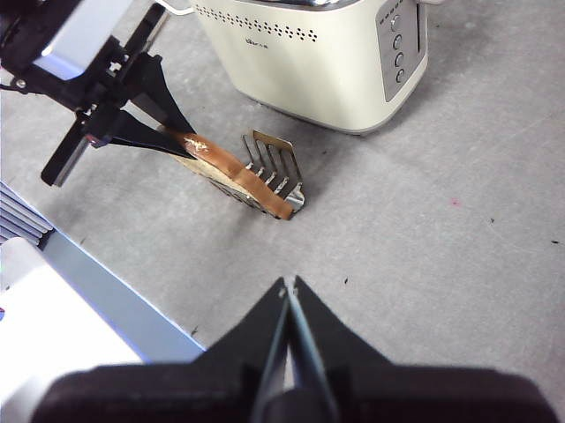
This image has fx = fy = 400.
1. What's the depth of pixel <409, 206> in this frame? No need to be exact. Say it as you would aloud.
Forty-one centimetres
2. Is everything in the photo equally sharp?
No, the dark gripper at the bottom edge is blurry, while the grey surface is clearer.
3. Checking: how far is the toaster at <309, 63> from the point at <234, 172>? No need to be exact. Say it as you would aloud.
Fourteen centimetres
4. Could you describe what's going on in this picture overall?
A cream-coloured toaster stands at the top of a grey, speckled surface. On the left, a black robotic gripper reaches in next to a brown strip and a slotted metal piece. Another dark gripper shows blurrily along the bottom edge, with a white object in the lower left corner.
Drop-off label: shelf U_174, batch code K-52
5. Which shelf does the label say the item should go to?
Shelf U_174
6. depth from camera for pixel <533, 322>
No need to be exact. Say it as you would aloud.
Thirty-two centimetres
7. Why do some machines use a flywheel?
A flywheel stores rotational energy and helps keep the machine's speed steady.
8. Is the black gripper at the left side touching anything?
Yes, its fingers are at the end of a long brown strip that lies against a slotted metal piece.
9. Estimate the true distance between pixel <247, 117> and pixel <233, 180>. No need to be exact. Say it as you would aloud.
Twenty-two centimetres
